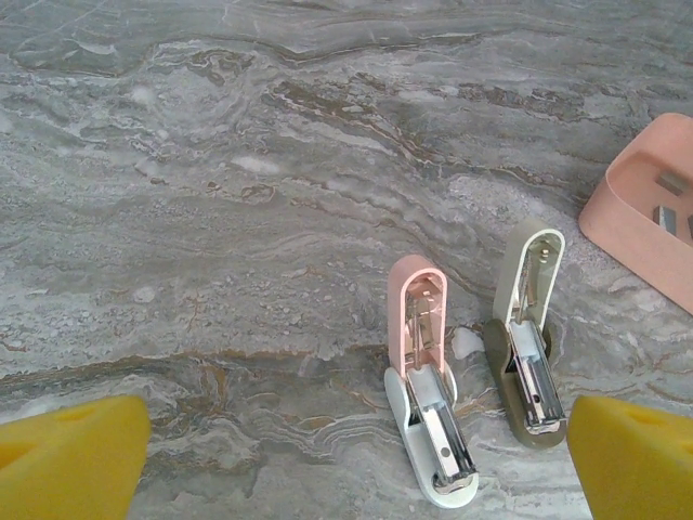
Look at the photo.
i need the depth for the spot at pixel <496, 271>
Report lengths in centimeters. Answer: The camera is 26.8 centimeters from the spot at pixel <496, 271>.
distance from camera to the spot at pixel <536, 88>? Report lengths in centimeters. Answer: The spot at pixel <536, 88> sits about 38.8 centimeters away.
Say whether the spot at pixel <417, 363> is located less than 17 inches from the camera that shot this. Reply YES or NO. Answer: YES.
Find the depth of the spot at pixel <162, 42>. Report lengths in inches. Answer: Maybe 13.9 inches.
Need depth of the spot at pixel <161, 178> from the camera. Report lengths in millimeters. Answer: Close to 275 millimeters.
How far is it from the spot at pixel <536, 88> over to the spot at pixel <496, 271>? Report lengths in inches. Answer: Approximately 8.6 inches.
